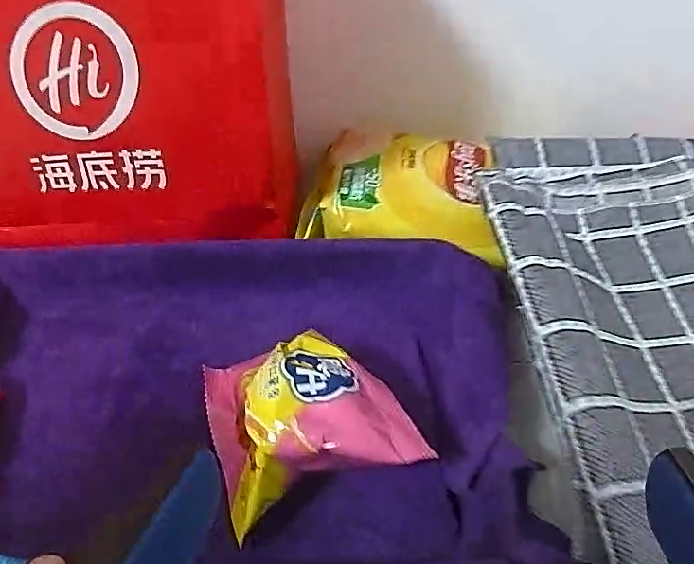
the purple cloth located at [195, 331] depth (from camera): 34.4 centimetres
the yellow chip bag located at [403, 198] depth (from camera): 37.1 centimetres
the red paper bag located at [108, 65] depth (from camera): 28.0 centimetres
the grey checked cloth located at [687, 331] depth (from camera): 30.0 centimetres
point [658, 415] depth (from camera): 25.5 centimetres
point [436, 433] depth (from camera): 28.0 centimetres
